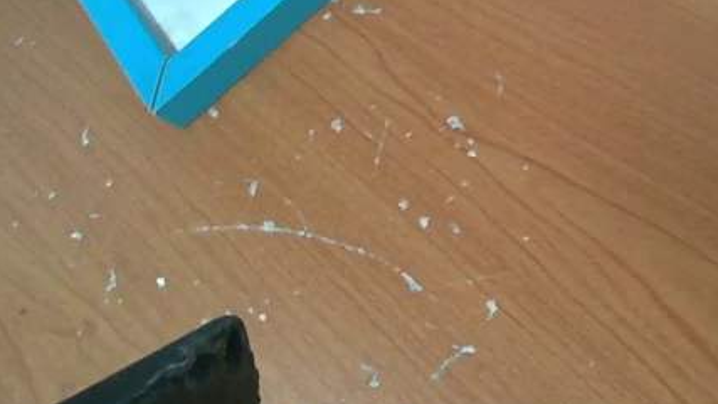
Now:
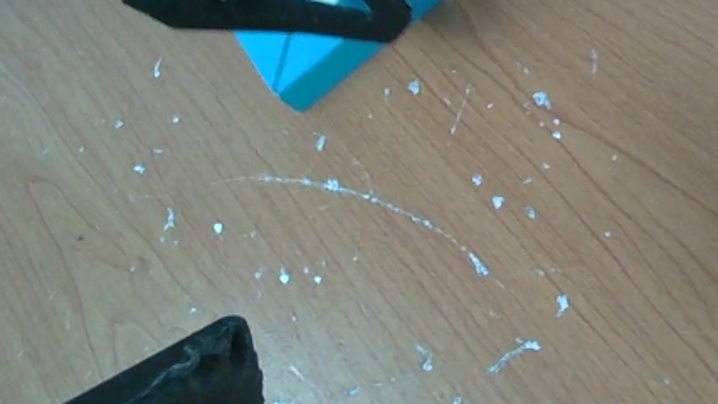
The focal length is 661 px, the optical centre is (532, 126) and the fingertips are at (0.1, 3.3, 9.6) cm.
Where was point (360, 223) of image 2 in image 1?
[298, 258]
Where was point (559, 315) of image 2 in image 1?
[489, 318]
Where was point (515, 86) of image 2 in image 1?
[429, 113]
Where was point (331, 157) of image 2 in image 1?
[264, 200]
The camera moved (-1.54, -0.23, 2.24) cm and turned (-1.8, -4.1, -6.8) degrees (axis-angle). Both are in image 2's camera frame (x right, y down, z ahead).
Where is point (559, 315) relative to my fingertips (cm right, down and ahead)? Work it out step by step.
Match in image 1: (489, 318)
Lens distortion: small
Corrected for the turn = (489, 318) rotated by (1.8, 4.1, 6.8) degrees = (515, 292)
Disparity in x = 515 − 559 = -44 px
Pixels from centre = 515 − 532 = -17 px
Depth = (focal length × move right − pixels from centre × move ahead) / disparity = (661 × (-1.54) − (-17) × 2.24) / (-44) = (-1017.94 − (-38.08)) / (-44) = -979.86 / (-44) = 22.3 cm
Right of the camera = (x − centre x) × depth / focal length = (559 − 532) × 22.3 / 661 = 0.9 cm
Down from the camera = (y − centre y) × depth / focal length = (315 − 126) × 22.3 / 661 = 6.4 cm
Offset = (right, down, depth) − fingertips = (0.9, 6.4, 22.3) − (0.1, 3.3, 9.6) = (0.8, 3.1, 12.7) cm
Between the fingers? no
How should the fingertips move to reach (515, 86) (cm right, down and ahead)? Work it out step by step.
Match in image 1: (429, 113)
Lens distortion: small
Corrected for the turn = (429, 113) rotated by (1.8, 4.1, 6.8) degrees = (480, 83)
Disparity in x = 480 − 515 = -35 px
Pixels from centre = 480 − 532 = -52 px
Depth = (focal length × move right − pixels from centre × move ahead) / disparity = (661 × (-1.54) − (-52) × 2.24) / (-35) = (-1017.94 − (-116.48)) / (-35) = -901.46 / (-35) = 25.8 cm
Right of the camera = (x − centre x) × depth / focal length = (515 − 532) × 25.8 / 661 = -0.7 cm
Down from the camera = (y − centre y) × depth / focal length = (86 − 126) × 25.8 / 661 = -1.6 cm
Offset = (right, down, depth) − fingertips = (-0.7, -1.6, 25.8) − (0.1, 3.3, 9.6) = (-0.8, -4.9, 16.2) cm
Between the fingers? no
